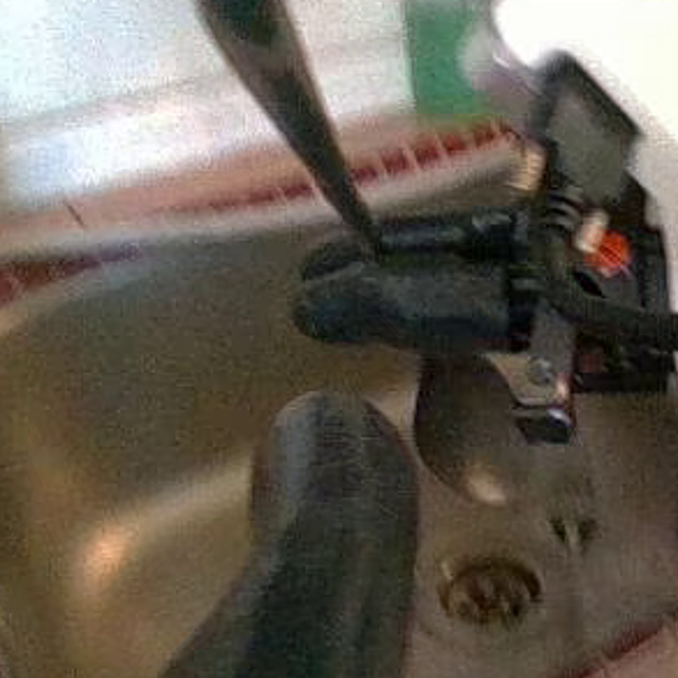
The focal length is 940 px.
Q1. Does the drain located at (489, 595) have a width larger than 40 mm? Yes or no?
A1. Yes.

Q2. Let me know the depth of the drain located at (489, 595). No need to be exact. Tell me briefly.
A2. About 467 mm.

